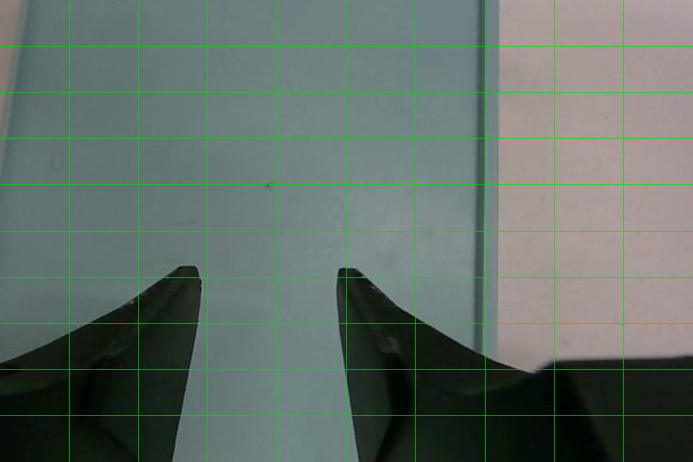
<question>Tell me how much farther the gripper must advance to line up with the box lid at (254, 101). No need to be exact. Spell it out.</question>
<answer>eleven centimetres</answer>
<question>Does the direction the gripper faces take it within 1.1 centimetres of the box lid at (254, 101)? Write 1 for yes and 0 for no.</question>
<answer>0</answer>
